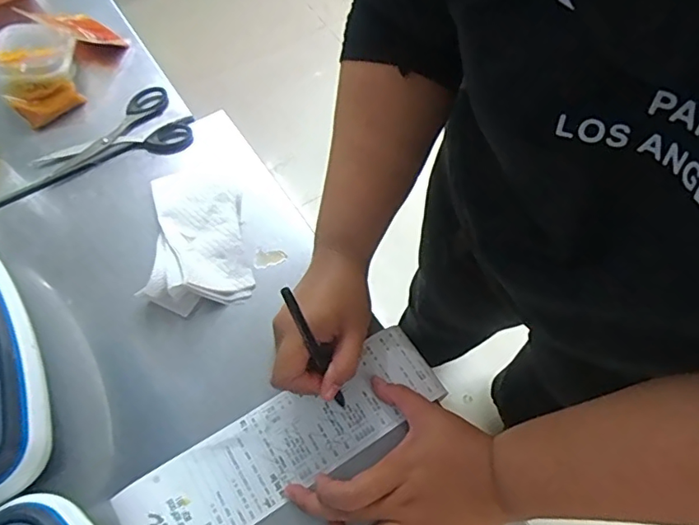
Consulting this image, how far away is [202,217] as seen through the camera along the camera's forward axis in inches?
20.53

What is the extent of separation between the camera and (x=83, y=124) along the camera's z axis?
57.0 centimetres

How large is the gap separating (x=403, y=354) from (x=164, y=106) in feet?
1.232

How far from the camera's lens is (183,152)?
561 mm

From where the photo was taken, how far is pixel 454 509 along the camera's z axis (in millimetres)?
388

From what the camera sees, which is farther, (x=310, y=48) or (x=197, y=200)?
(x=310, y=48)

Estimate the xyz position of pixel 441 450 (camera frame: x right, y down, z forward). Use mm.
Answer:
(72, 147, 403)

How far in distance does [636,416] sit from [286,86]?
63.96 inches

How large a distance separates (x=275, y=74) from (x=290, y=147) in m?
0.329

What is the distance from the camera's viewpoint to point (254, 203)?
0.535 m

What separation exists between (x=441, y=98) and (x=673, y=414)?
0.934 ft

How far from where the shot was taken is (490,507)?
15.35 inches

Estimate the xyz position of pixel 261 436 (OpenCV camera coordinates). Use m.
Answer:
(-0.074, 0.146, 0.441)

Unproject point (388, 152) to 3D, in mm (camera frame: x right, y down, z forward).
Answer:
(33, -91, 436)

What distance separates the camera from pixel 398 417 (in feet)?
1.476

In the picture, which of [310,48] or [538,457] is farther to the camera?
[310,48]

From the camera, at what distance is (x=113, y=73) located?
1.976 ft

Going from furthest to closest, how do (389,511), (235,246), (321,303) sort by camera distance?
1. (235,246)
2. (321,303)
3. (389,511)

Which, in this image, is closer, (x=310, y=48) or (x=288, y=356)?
(x=288, y=356)

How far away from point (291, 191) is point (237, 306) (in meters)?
1.020

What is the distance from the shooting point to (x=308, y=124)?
1.642 meters

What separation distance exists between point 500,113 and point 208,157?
1.185ft

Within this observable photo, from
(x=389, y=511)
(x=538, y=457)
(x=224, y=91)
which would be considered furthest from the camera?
(x=224, y=91)
